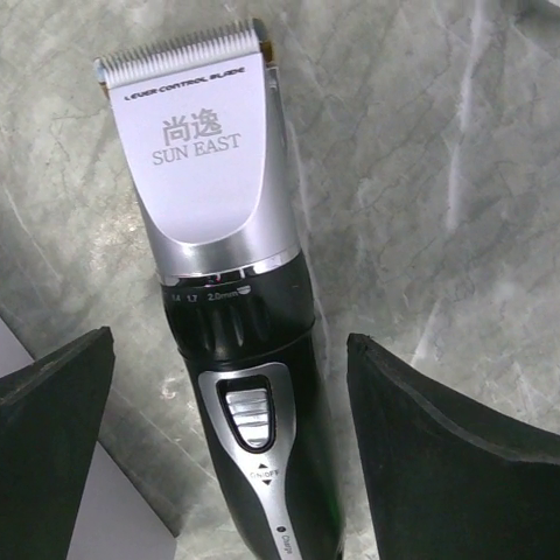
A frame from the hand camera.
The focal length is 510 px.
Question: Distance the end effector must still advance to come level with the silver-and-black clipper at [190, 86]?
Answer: I'd say 3.0 cm.

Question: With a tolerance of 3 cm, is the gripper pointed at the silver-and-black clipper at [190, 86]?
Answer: No.

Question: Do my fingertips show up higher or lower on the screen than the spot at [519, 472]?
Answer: In the image, the fingertips appear higher than the spot at [519, 472].

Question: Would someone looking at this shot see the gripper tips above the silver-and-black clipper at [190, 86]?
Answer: No.

